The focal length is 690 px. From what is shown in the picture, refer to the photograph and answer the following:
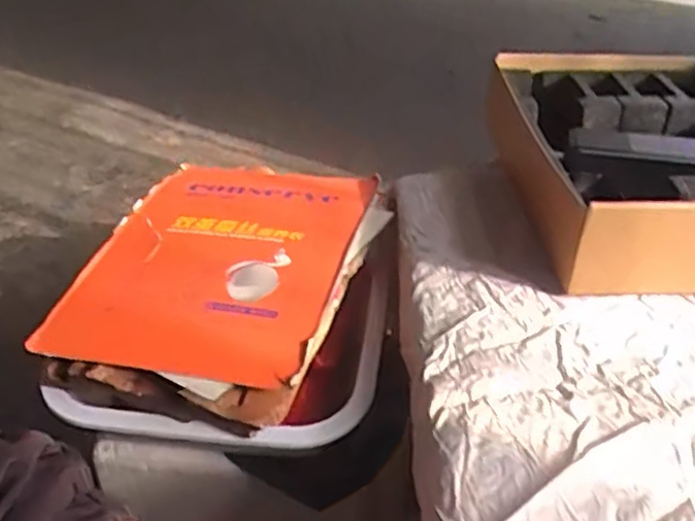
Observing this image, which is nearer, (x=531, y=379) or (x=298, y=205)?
(x=531, y=379)

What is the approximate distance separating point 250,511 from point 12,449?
0.360 metres

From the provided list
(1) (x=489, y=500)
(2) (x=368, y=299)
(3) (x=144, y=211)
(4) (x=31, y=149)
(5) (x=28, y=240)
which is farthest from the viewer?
(4) (x=31, y=149)

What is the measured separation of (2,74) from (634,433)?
7.072ft

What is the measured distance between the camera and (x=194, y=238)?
682mm

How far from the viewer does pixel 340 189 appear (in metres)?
0.751

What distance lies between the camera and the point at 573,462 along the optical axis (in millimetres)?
440

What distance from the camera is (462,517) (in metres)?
0.427

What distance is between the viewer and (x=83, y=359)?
0.566 m

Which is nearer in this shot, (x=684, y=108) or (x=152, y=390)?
(x=152, y=390)

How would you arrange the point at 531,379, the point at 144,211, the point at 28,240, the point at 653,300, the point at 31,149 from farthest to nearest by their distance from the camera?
the point at 31,149
the point at 28,240
the point at 144,211
the point at 653,300
the point at 531,379

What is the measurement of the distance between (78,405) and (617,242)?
0.457 m

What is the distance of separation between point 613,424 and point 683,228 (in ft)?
0.569

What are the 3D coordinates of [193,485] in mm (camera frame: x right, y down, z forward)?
(-140, 205, 628)

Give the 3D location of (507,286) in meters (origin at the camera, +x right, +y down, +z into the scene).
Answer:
(0.137, 0.022, 0.590)

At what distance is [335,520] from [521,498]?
227 mm

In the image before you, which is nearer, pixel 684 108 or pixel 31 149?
pixel 684 108

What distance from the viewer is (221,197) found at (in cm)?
75.6

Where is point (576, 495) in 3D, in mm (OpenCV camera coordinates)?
(142, 146, 427)

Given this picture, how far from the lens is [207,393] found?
1.752 ft

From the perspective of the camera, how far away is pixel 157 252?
2.147 feet

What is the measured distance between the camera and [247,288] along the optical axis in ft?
2.009

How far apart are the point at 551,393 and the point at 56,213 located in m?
1.446
